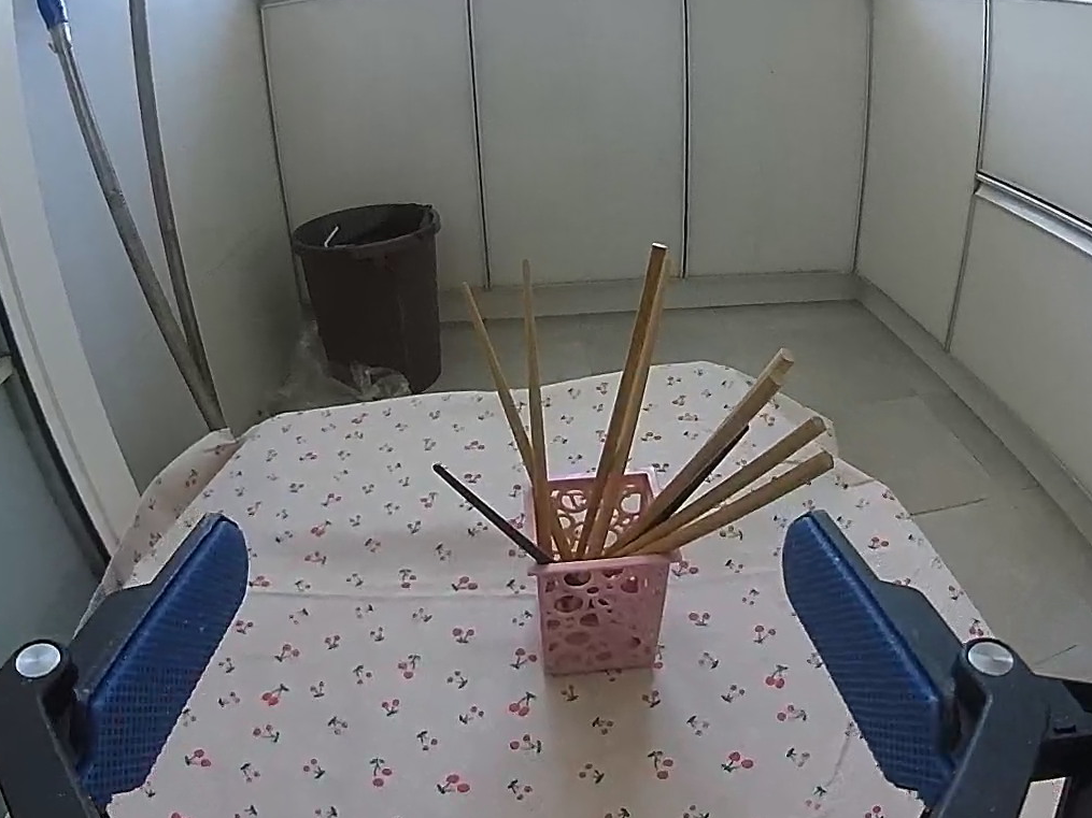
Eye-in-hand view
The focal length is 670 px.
How wide must the gripper open to fit around the dark bin near 374,292? Answer in centimeters.
22.3 centimetres
camera to the cherry-print tablecloth near 412,798 distance pls
Answer in centimeters.
28.7 centimetres
If you measured straight from the pink perforated holder near 606,617 to the dark bin near 374,292 with a ruler, what would you get? Answer in centimeters.
79.6 centimetres
